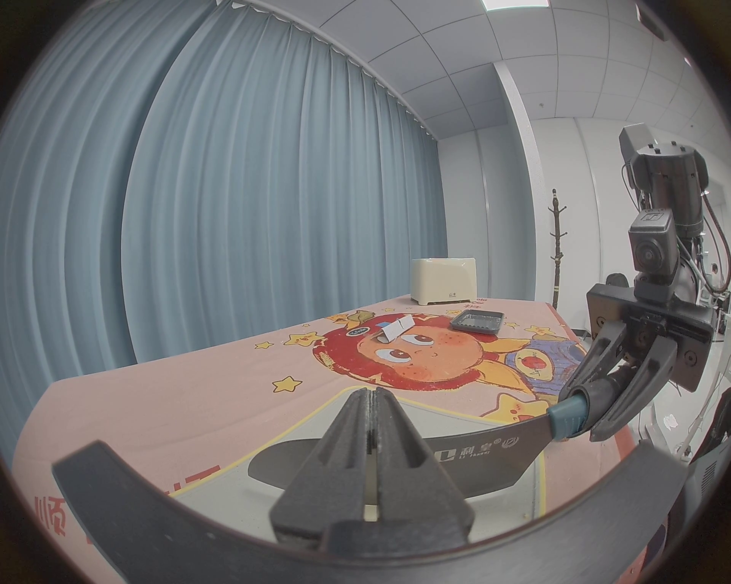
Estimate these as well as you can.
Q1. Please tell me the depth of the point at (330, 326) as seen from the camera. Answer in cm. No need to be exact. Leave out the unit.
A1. 47

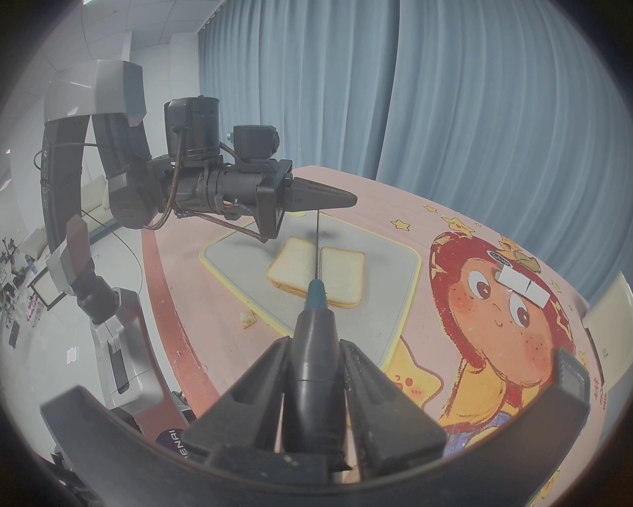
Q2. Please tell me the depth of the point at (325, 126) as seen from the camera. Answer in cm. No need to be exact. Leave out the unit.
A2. 100

